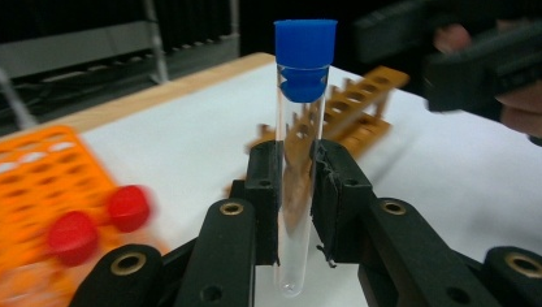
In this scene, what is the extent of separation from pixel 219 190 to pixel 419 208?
20.7cm

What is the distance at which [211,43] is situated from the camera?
2.472m

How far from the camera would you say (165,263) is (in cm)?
6.4

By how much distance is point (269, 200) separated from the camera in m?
0.078

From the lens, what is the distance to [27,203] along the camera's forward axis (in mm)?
210

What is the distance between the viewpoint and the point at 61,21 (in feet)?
5.191

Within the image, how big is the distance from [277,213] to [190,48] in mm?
2511

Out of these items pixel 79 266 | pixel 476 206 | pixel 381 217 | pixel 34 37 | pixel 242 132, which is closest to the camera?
pixel 381 217

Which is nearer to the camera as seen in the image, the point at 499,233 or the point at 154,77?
the point at 499,233

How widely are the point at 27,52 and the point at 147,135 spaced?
4.683 feet

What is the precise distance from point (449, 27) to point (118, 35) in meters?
1.775

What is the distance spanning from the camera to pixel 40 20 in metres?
1.508

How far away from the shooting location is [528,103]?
0.547 ft

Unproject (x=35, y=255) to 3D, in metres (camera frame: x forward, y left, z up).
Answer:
(0.178, 0.151, -0.065)

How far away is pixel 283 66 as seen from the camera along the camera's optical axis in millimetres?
66

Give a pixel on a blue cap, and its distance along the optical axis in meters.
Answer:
[304, 43], 0.061 meters

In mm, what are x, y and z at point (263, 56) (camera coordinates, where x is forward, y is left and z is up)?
(657, 18, 225)

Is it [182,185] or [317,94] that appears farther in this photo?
[182,185]

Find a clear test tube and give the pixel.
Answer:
[293,194]
